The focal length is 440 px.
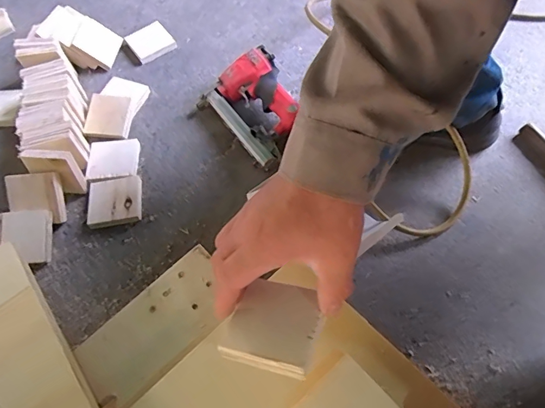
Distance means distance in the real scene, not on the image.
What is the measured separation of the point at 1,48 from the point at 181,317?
706 millimetres

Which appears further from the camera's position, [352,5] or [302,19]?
[302,19]

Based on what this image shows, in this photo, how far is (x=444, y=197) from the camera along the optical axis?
0.615m

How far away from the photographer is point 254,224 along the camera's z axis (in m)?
0.318

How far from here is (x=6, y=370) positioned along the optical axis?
400 millimetres

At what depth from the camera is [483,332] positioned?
20.51 inches

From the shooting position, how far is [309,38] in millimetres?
813

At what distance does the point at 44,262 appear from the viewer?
0.602m

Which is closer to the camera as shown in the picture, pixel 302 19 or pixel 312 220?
pixel 312 220

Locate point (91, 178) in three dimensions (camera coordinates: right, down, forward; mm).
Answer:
(-274, -39, 659)

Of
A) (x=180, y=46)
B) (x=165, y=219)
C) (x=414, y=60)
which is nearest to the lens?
(x=414, y=60)

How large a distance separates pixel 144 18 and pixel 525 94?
70.9 cm

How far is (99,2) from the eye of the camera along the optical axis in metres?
0.893

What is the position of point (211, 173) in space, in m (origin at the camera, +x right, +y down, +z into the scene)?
(-0.093, -0.047, 0.668)

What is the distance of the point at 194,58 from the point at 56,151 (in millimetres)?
312

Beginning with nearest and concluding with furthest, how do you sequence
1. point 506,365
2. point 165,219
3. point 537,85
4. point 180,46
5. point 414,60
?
1. point 414,60
2. point 506,365
3. point 165,219
4. point 537,85
5. point 180,46

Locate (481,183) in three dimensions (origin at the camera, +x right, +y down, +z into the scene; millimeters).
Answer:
(301, -30, 627)

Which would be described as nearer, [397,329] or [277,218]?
[277,218]

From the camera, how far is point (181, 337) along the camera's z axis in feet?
1.440

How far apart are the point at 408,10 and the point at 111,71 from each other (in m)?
0.641

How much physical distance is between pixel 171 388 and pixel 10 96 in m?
0.623

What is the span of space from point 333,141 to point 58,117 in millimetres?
501

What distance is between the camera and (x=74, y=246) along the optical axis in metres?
0.619
